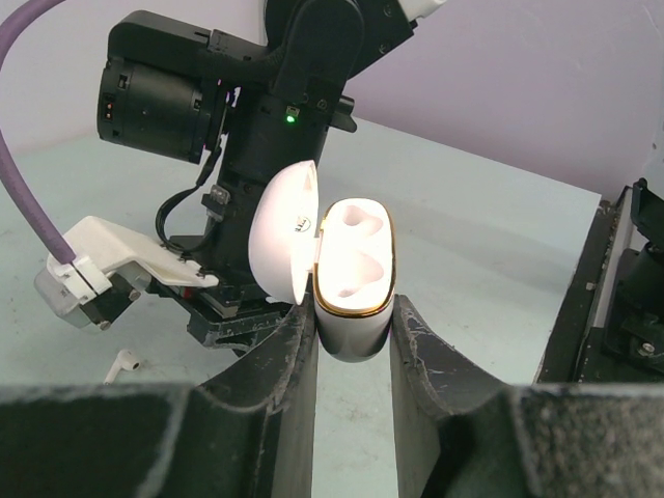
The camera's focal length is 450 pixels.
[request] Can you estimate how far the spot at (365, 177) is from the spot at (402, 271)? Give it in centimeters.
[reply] 21.8
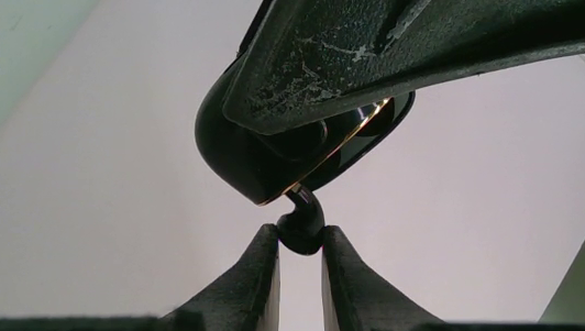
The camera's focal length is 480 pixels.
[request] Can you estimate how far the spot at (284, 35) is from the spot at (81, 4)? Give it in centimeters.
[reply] 61.1
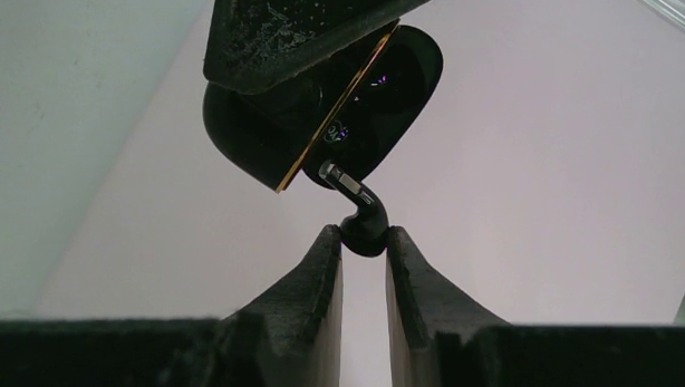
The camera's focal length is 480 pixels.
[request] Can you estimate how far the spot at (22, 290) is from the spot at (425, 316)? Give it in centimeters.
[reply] 67.0
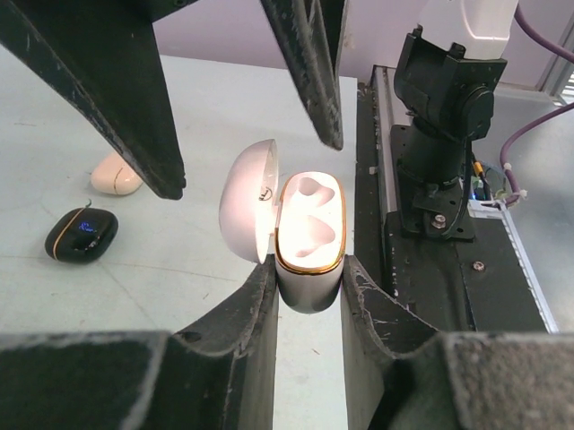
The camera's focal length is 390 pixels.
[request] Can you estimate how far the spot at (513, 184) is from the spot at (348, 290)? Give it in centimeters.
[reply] 38.9
